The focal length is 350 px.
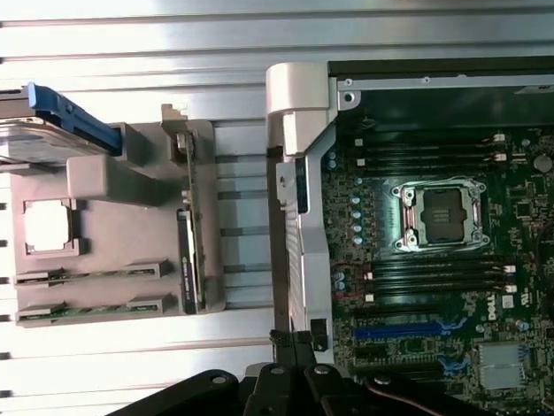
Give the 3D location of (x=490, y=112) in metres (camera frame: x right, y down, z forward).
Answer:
(0.198, -0.088, 0.321)

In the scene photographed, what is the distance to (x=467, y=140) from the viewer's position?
37.0 centimetres

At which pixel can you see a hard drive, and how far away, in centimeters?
[54,126], 23.9 centimeters

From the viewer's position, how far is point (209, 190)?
37.4 centimetres

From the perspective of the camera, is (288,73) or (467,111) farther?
(467,111)

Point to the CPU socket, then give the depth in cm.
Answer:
(442, 213), 36.8 cm

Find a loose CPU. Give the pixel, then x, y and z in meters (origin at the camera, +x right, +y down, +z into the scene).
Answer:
(47, 226), at (-0.234, 0.018, 0.350)

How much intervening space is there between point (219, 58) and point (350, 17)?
6.16 inches

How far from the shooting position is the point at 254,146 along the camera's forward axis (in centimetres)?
38.7

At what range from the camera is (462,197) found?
0.37m

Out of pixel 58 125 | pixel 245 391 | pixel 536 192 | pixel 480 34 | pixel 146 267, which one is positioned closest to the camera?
pixel 245 391

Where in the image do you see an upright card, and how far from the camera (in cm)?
(188, 250), 29.6 cm

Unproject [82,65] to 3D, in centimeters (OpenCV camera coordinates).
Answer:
(-21.6, -15.8, 38.4)

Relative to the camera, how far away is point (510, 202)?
0.37m

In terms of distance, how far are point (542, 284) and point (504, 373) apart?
103mm

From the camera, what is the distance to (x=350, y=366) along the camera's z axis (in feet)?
1.18

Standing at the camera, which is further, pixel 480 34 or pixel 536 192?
pixel 480 34

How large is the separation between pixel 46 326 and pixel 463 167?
0.47 meters

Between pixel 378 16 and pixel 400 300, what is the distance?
1.044 ft

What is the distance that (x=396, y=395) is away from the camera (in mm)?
92

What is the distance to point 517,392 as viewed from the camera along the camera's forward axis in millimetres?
366
